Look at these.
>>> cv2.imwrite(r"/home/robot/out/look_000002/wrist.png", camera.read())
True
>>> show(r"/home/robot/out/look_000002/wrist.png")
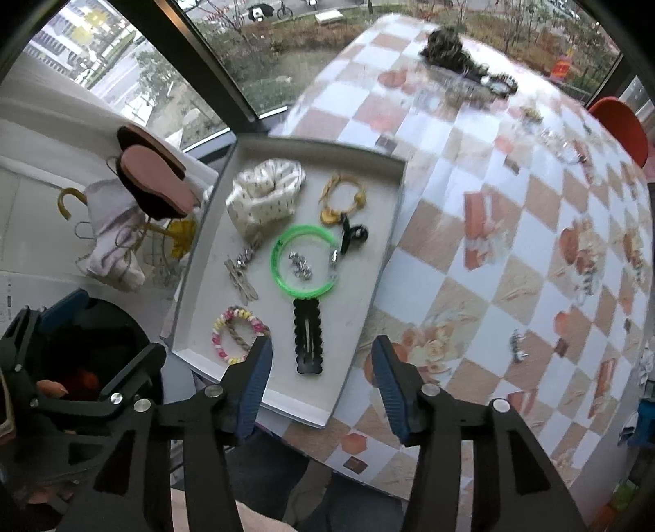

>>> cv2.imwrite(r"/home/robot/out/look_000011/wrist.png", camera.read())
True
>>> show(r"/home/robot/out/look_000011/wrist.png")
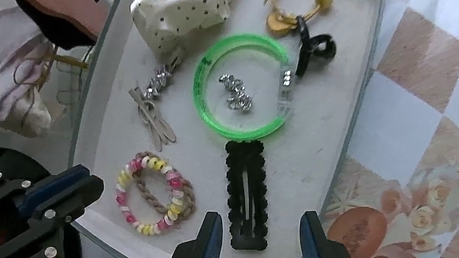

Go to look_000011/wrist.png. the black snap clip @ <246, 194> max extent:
3.2 inches
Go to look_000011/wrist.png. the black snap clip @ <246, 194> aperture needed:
1.1 inches
